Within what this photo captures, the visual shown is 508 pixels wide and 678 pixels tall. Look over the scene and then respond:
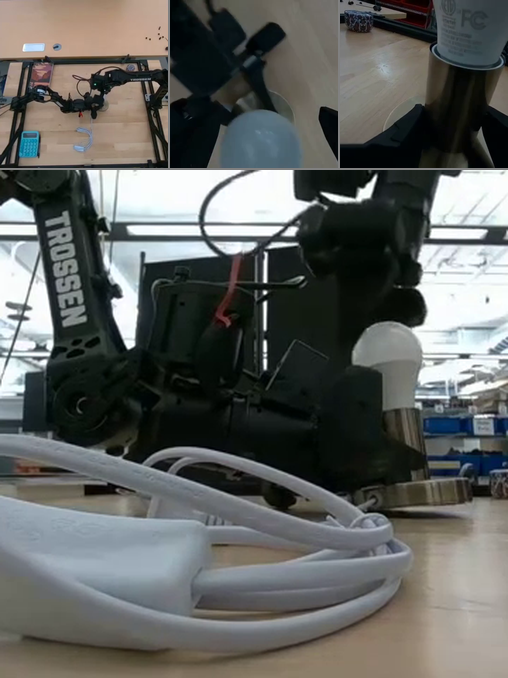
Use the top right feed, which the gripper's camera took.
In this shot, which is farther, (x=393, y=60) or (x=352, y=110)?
(x=393, y=60)

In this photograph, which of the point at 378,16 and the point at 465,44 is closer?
the point at 465,44

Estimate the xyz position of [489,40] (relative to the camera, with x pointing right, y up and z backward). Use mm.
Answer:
(27, 18, -61)

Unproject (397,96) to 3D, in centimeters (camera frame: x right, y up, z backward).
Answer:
(-3.1, -1.4, -18.2)

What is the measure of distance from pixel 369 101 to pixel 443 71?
0.12 m

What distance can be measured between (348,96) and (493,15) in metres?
0.16

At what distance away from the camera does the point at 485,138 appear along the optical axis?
92 millimetres

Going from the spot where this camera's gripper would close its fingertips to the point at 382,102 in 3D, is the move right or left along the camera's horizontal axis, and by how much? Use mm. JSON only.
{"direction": "left", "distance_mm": 65}

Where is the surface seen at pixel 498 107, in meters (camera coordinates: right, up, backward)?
(0.102, -0.031, -0.196)

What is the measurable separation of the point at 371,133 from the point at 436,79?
0.281 ft

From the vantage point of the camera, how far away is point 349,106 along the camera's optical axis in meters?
0.15

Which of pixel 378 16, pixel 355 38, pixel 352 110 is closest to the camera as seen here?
pixel 352 110

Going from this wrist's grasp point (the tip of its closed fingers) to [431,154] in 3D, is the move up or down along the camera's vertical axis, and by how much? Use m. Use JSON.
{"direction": "down", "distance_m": 0.027}

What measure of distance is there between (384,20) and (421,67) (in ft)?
0.90

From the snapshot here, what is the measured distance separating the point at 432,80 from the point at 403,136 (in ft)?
0.11

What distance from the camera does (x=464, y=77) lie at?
2.68 inches

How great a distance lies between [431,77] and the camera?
0.264 ft

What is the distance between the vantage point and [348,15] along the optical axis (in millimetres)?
352

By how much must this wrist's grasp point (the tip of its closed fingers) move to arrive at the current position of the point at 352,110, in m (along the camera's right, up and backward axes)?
(-0.089, -0.005, -0.042)

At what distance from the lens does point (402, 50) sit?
32.0cm

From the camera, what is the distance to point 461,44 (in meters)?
0.06

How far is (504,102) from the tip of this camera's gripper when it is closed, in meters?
0.14

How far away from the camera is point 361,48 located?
0.944 feet

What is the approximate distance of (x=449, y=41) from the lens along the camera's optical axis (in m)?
0.07

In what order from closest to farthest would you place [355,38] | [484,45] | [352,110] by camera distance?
[484,45] → [352,110] → [355,38]
